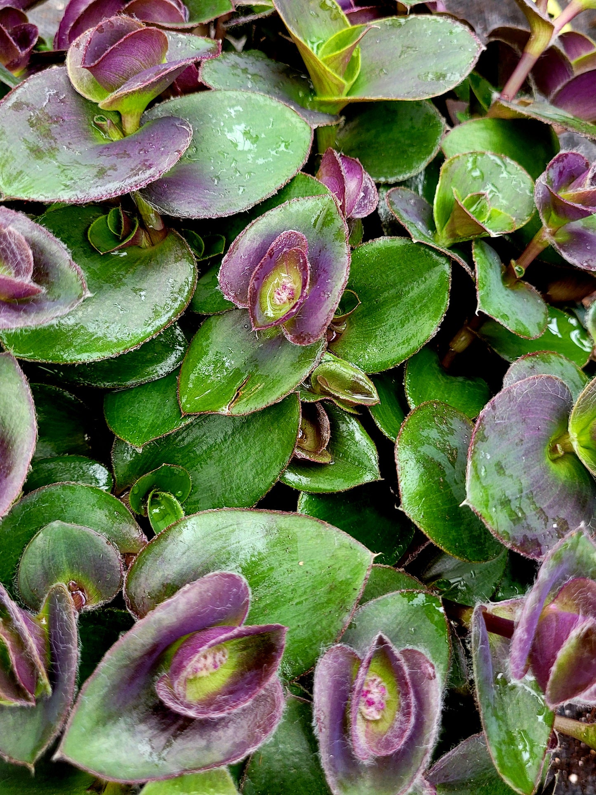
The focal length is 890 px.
Question: Measure longest side of the leaf rosette at pixel (180, 689).
Answer: It comes to about 3.9 centimetres.

Question: Could a parallel gripper set to 1 centimetre close around the glossy leaf surface at pixel (266, 572)?
Answer: no

Question: Can you tell how far the glossy leaf surface at pixel (266, 572) is from the camera?
Answer: The camera is 16.5 centimetres from the glossy leaf surface at pixel (266, 572).

